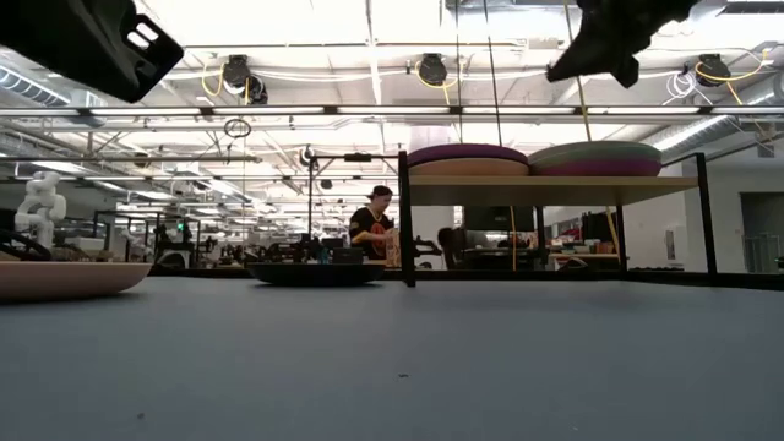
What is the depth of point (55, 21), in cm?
17.6
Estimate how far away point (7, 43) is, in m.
0.18
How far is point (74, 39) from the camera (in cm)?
17.7
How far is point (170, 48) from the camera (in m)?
0.28
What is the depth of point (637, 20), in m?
0.41
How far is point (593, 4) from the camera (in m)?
0.48
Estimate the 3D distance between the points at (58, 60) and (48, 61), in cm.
0.4
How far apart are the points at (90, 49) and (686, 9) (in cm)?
52.3
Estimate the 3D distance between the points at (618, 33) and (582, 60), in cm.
4.0
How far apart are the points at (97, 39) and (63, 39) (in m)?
0.01
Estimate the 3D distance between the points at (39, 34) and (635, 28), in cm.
51.6
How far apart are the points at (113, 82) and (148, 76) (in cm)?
11.1
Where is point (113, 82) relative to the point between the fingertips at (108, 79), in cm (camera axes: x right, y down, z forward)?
0.1, 0.1, 0.2
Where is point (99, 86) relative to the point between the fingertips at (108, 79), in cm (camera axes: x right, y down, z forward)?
-0.3, 0.4, -0.1
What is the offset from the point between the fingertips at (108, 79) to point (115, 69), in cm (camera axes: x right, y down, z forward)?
0.3, -0.5, 0.1
